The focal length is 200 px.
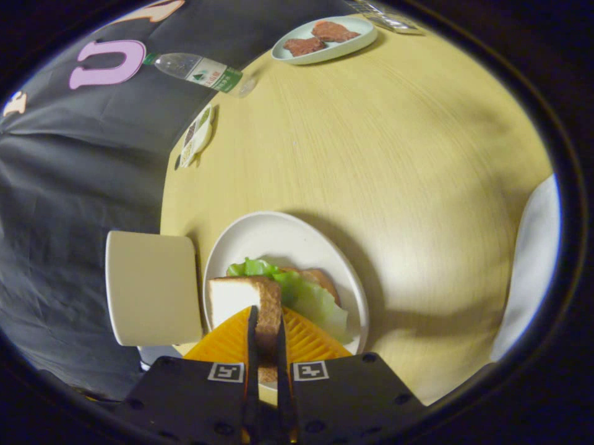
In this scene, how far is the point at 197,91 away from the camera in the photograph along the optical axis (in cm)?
49.1

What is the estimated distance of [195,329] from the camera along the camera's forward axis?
10.13 inches

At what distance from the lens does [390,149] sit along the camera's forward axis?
149mm

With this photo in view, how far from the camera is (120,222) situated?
0.582 metres

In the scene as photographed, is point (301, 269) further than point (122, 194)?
No

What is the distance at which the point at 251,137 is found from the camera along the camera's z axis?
0.279 meters

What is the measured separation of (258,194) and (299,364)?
21.7cm

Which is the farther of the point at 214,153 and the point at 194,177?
the point at 194,177

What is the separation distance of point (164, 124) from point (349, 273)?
840mm

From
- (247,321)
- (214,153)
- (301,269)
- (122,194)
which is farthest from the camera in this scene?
(122,194)

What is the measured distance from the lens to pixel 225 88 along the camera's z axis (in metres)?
0.282

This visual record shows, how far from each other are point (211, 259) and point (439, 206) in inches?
9.61

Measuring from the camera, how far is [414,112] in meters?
0.132

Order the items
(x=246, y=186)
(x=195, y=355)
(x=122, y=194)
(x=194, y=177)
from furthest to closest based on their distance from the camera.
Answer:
(x=122, y=194), (x=194, y=177), (x=246, y=186), (x=195, y=355)

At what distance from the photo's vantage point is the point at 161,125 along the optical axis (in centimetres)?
56.6

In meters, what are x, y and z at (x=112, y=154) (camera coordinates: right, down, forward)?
(-0.743, -0.343, 0.530)

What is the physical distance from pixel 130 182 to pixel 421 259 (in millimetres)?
935

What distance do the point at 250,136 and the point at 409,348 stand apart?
13.72 inches

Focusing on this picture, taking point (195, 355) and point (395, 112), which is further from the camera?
point (395, 112)

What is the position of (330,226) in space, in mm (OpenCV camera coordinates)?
(29, 4, 178)

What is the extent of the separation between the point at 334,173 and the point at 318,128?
70mm

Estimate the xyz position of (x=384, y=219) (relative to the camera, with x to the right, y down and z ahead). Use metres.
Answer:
(0.068, -0.003, 0.148)

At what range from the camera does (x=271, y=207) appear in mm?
228
